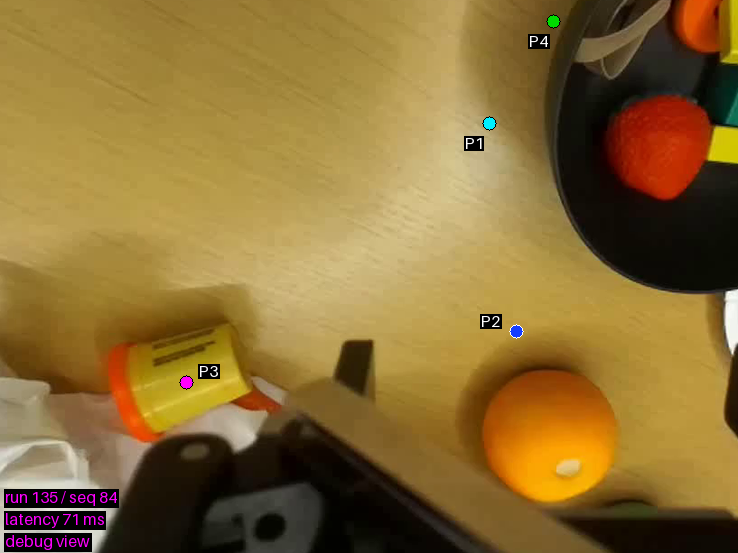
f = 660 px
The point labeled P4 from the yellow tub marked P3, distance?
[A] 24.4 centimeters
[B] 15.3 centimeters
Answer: A
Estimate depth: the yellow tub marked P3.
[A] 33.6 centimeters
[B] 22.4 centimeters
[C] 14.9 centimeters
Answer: A
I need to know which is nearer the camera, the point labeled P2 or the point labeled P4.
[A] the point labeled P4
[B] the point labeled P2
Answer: A
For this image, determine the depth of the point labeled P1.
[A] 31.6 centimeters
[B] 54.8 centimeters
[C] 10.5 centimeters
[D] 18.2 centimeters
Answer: A
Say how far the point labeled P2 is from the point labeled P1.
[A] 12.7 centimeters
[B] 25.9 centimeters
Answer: A
